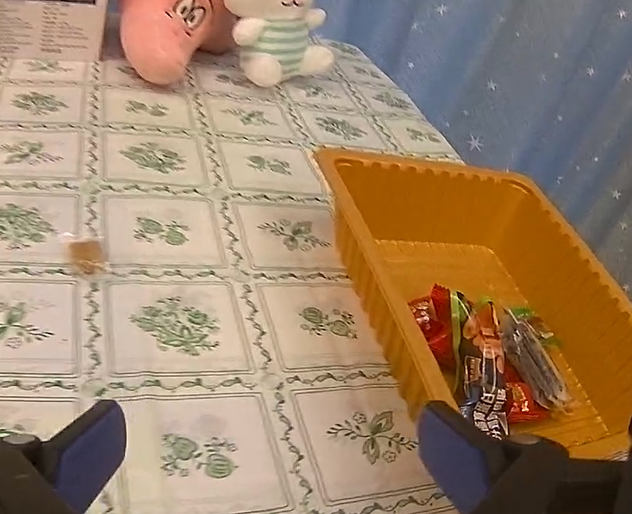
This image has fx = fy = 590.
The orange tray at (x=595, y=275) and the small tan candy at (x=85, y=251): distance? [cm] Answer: It's about 36.8 centimetres.
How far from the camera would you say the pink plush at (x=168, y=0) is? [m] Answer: Around 0.556 metres.
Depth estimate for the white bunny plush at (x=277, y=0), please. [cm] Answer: Roughly 56.9 centimetres.
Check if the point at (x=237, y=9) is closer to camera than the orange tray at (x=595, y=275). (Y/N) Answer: N.
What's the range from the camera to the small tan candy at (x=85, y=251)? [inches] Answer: Somewhere near 13.8 inches.
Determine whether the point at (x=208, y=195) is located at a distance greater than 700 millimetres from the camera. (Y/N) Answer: N.
